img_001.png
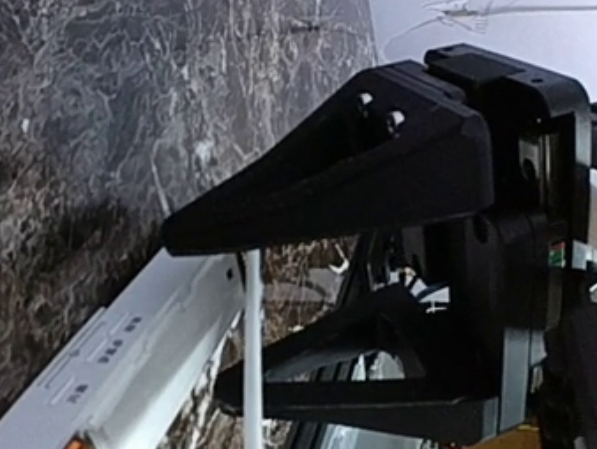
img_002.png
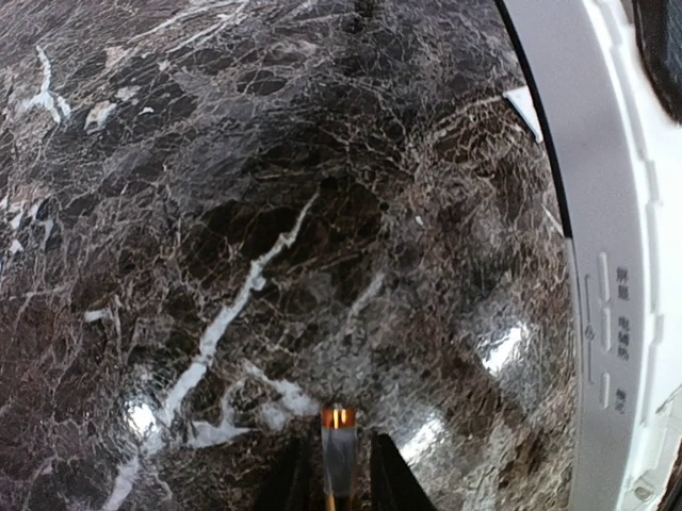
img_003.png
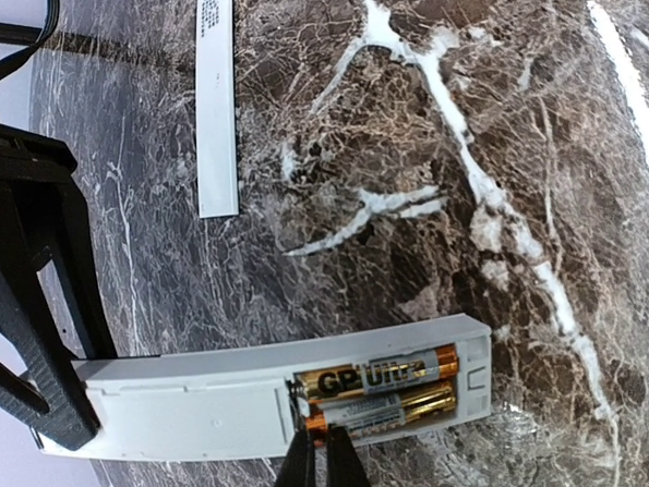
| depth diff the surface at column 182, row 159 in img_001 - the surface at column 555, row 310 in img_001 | 6 cm |
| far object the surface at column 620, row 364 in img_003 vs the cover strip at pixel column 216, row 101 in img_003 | the cover strip at pixel column 216, row 101 in img_003 |
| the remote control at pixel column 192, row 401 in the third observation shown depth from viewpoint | 9 cm |
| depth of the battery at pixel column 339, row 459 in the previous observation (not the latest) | 10 cm |
